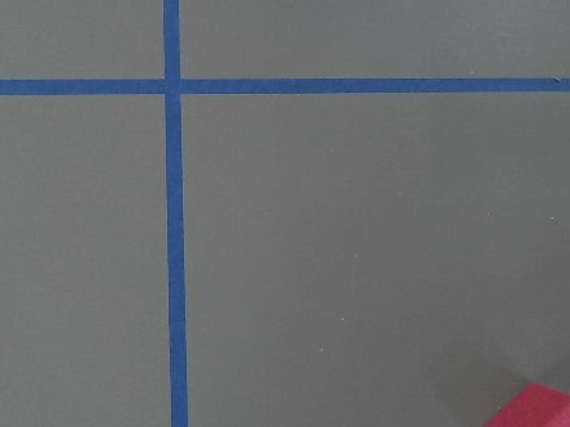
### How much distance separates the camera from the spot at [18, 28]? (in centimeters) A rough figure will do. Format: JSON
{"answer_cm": 37}

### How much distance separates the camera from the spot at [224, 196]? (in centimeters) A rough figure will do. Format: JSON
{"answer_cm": 38}

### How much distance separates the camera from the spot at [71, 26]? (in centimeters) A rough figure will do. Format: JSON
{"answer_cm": 37}

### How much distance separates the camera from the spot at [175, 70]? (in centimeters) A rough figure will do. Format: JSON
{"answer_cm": 38}

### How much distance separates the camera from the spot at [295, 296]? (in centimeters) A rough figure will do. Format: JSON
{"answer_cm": 38}

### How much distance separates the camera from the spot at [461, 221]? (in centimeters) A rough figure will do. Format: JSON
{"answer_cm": 39}

